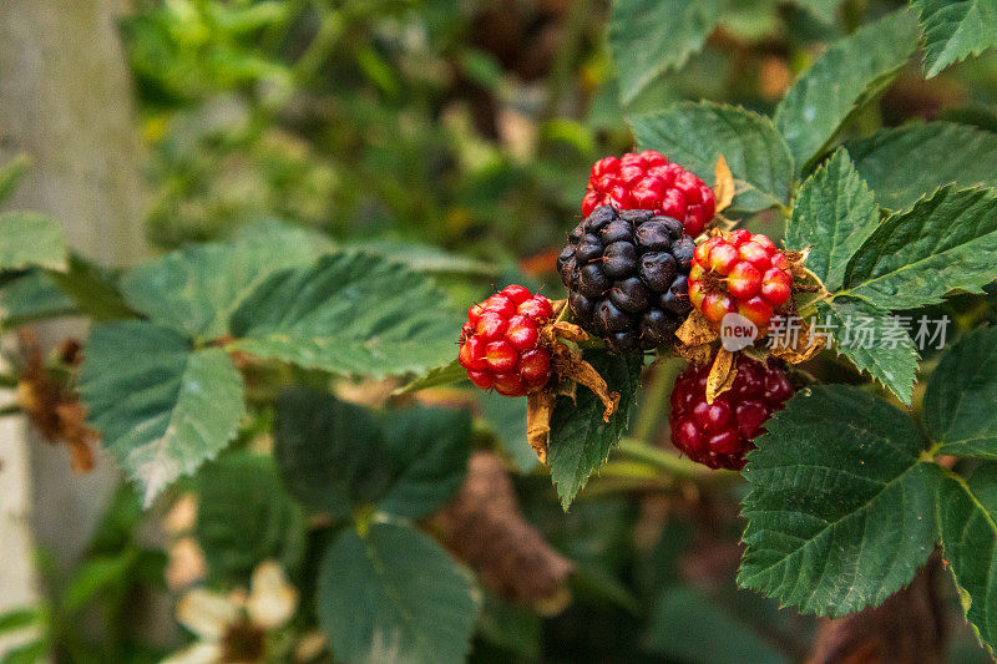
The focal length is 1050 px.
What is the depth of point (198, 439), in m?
0.163
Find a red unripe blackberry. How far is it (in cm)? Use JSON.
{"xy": [651, 189], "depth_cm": 13.6}
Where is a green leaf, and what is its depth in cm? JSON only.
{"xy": [349, 318], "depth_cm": 18.0}
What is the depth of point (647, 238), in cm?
12.8
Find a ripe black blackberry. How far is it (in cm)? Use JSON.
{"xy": [628, 277], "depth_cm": 12.6}
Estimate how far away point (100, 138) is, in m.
0.251
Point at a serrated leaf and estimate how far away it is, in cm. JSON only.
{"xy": [838, 502], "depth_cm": 13.4}
